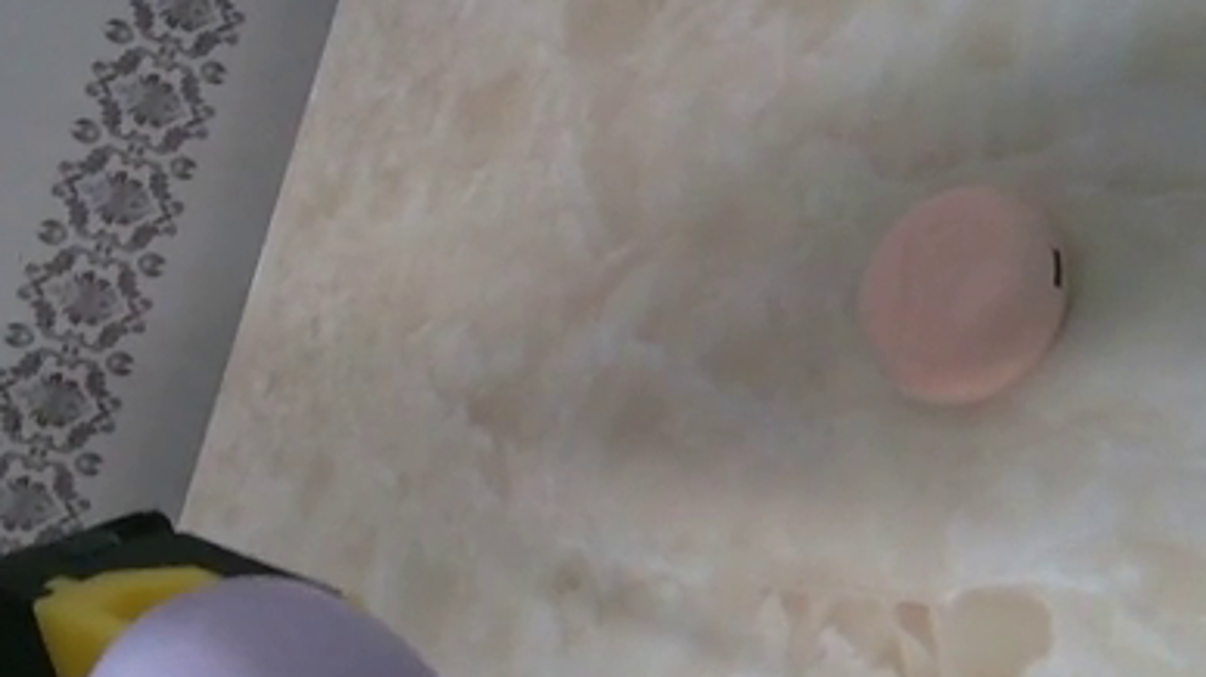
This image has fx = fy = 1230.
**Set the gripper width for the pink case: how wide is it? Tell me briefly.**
A gripper closing on the pink case needs an opening of about 0.046 meters.

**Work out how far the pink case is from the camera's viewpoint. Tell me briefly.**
Seen from the camera, the pink case lies at a depth of 0.263 meters.

